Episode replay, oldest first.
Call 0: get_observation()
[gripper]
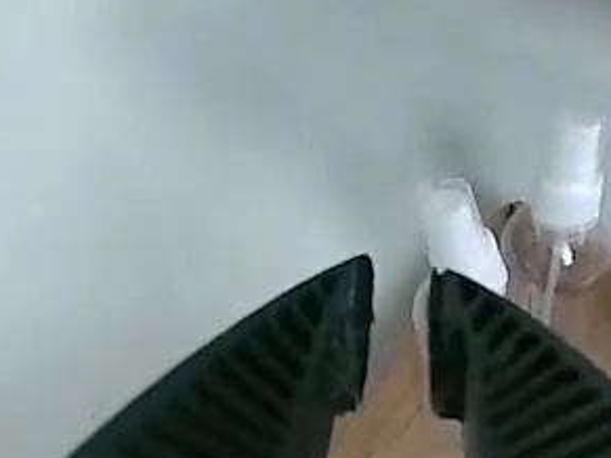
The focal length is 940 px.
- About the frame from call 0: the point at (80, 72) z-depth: 512 mm
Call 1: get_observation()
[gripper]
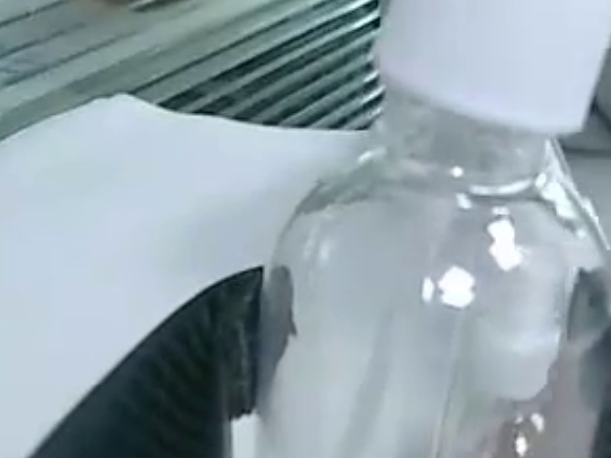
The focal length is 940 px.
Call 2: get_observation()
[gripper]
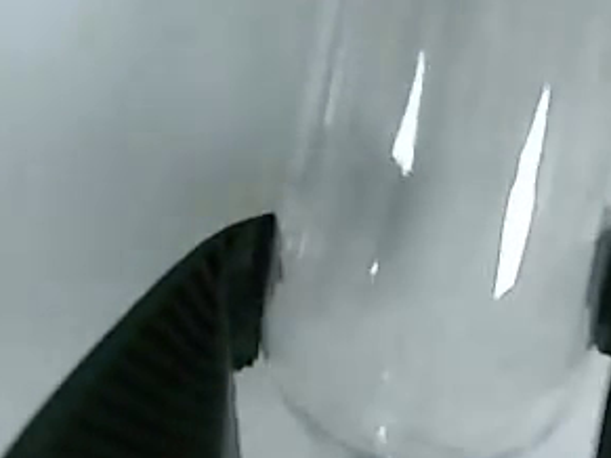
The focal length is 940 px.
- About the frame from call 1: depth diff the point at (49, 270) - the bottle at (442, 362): 465 mm
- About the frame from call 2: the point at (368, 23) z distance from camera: 149 mm
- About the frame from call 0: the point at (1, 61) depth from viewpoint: 522 mm
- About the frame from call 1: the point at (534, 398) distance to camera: 107 mm
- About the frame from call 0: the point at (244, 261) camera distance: 443 mm
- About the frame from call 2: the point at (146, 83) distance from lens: 157 mm
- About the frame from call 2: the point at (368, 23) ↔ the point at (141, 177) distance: 45 mm
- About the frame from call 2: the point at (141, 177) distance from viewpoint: 160 mm
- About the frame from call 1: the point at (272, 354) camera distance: 119 mm
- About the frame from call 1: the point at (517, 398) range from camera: 107 mm
